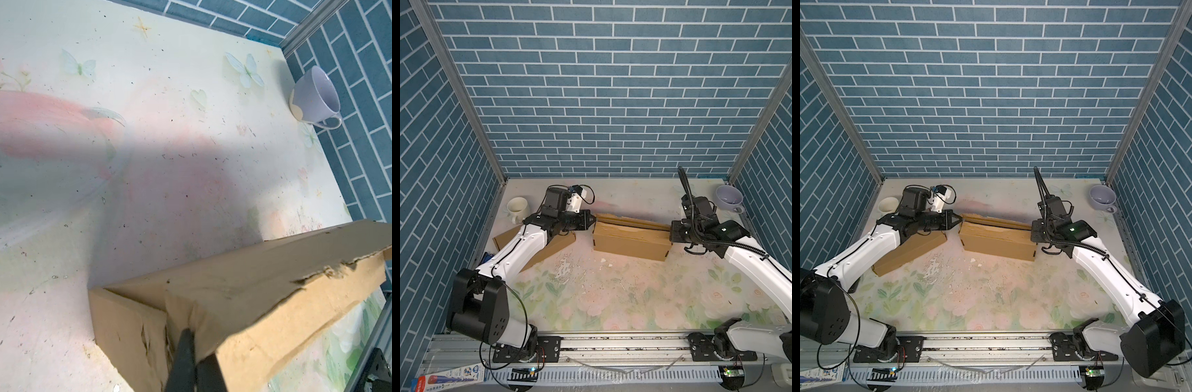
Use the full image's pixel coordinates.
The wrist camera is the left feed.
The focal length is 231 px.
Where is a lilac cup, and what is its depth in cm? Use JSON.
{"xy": [316, 96], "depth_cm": 52.3}
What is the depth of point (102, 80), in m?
0.315
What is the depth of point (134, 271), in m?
0.271
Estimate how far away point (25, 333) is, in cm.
20.5
